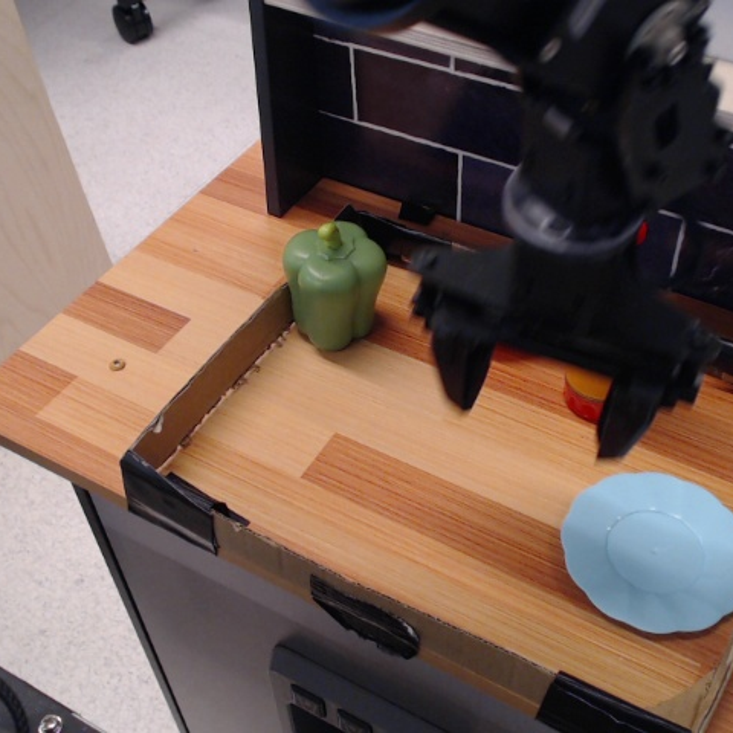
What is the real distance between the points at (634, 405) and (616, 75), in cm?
13.0
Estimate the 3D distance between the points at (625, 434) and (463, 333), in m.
0.07
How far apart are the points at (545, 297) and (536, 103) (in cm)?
6.7
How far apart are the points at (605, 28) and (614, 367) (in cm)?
14.1
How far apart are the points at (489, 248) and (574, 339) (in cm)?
4.5
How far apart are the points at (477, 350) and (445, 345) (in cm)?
2.1
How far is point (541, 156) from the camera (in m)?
0.24
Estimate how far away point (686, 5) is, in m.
0.20
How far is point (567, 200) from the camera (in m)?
0.24
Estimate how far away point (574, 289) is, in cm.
27.5
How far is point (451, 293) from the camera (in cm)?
31.7
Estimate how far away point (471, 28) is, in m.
0.18
